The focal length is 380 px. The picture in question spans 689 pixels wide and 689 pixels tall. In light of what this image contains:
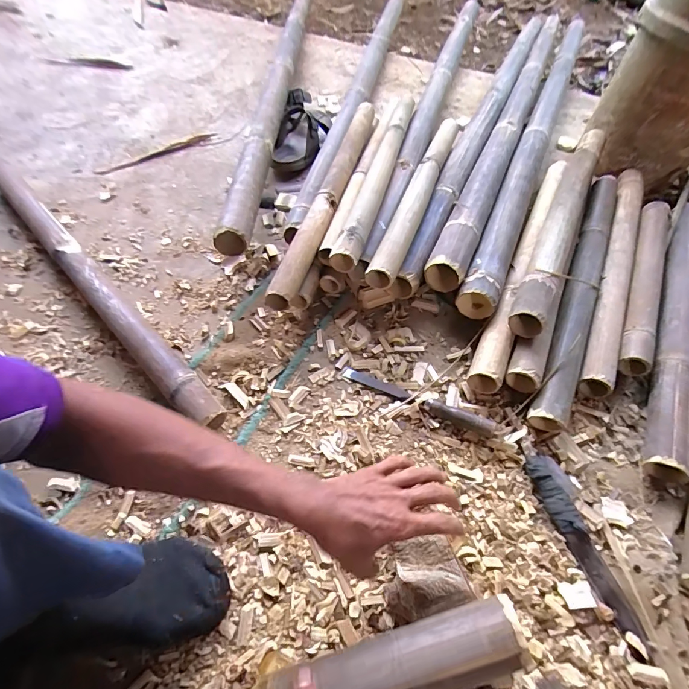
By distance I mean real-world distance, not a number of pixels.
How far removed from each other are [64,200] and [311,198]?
20.46 inches

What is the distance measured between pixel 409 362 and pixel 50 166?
2.936 feet

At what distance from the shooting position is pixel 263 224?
2.669 ft

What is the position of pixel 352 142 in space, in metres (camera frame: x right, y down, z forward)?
(0.018, -0.437, 0.831)

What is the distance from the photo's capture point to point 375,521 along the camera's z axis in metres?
0.386

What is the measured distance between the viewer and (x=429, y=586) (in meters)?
0.439

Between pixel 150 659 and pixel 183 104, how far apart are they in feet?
3.835

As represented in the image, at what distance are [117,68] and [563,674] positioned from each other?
5.077ft

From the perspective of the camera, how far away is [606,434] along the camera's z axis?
1.971ft

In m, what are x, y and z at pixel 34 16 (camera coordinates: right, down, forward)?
(-0.961, -1.015, 1.189)

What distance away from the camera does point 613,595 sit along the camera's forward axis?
486 millimetres

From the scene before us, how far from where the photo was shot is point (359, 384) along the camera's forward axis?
0.633 meters

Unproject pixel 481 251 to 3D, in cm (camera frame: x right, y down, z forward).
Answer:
(24.8, -16.8, 69.6)

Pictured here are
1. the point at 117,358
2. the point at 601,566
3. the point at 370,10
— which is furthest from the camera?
the point at 370,10

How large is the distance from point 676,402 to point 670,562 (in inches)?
8.90

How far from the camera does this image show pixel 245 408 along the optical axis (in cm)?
59.6

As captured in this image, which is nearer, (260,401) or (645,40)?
(260,401)

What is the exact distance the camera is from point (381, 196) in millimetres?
724

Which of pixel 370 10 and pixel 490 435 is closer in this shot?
pixel 490 435

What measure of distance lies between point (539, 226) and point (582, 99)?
2.492 ft

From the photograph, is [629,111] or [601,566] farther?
[629,111]

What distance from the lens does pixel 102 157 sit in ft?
2.912

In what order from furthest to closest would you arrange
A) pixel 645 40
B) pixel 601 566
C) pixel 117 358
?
1. pixel 645 40
2. pixel 117 358
3. pixel 601 566
